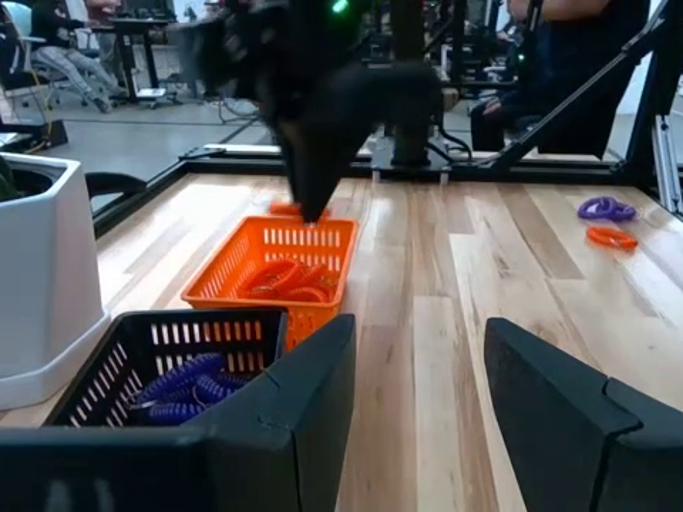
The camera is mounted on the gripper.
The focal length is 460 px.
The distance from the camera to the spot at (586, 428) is 6.2 centimeters.
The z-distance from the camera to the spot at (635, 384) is 30.8 centimeters.
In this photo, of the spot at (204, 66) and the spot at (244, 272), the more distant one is the spot at (244, 272).
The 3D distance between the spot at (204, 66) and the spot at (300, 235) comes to 22.5 centimeters.
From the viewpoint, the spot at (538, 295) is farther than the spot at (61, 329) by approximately 8.4 centimeters.
